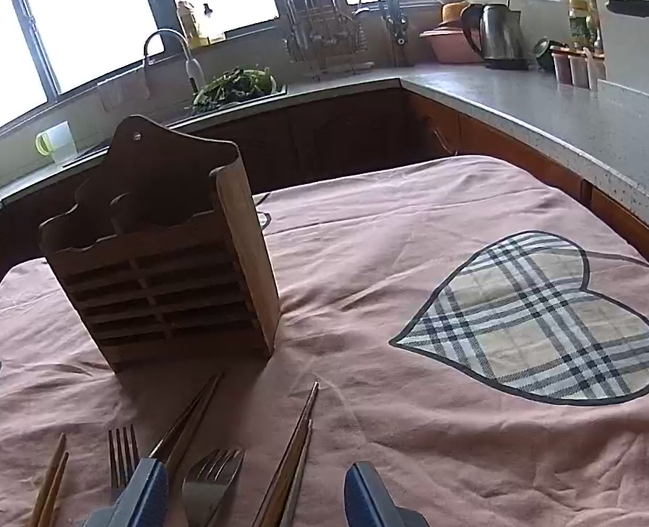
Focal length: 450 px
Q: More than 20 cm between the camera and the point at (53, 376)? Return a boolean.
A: true
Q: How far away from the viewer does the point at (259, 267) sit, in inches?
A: 12.6 in
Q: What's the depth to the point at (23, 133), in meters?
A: 1.717 m
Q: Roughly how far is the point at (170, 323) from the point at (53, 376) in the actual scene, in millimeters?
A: 142 mm
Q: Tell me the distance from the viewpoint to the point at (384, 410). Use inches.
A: 9.8 in
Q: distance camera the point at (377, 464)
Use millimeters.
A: 215 mm
